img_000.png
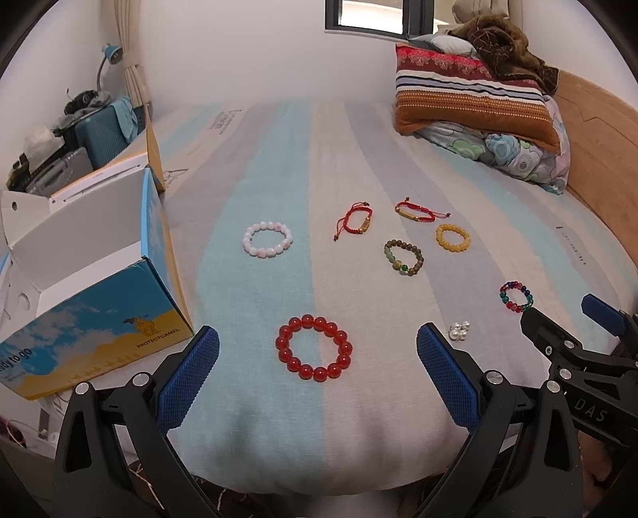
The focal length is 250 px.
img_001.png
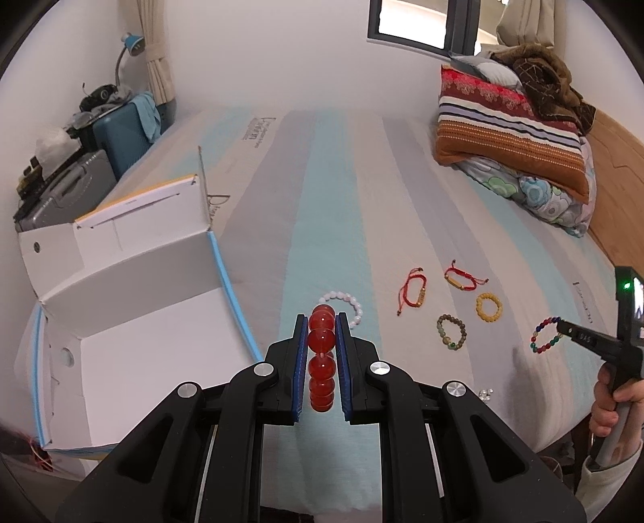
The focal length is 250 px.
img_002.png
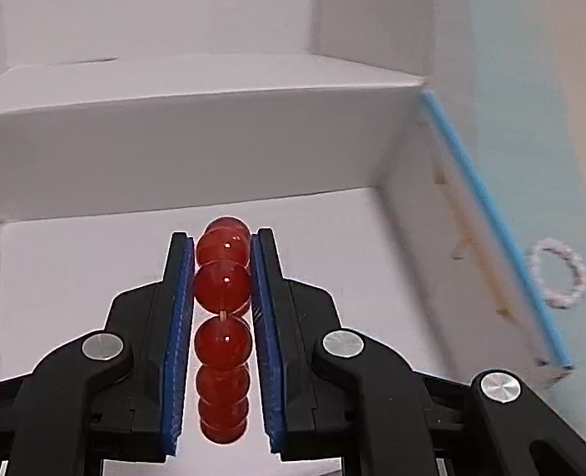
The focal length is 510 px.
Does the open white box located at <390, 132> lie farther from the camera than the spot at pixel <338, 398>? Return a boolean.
True
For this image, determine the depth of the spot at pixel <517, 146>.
20.6 inches.
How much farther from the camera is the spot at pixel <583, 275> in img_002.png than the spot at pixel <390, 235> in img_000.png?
3.2 inches.
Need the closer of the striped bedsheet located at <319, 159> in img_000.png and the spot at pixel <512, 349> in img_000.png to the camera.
The spot at pixel <512, 349> in img_000.png.
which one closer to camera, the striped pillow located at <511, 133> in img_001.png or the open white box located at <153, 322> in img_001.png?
The open white box.
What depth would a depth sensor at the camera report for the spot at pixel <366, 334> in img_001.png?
13.7 inches.
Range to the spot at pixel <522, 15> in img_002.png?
27.6 inches.
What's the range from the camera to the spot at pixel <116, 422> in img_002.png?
2.7 inches.
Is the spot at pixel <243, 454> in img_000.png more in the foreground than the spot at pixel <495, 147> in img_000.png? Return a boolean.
True
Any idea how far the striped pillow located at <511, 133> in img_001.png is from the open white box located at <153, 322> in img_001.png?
44.1 inches.
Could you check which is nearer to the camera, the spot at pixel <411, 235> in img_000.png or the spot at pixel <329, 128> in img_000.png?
The spot at pixel <411, 235> in img_000.png.
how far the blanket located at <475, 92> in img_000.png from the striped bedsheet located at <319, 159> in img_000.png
25.6 inches.
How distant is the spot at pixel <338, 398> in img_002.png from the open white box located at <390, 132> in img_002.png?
13.4 inches.
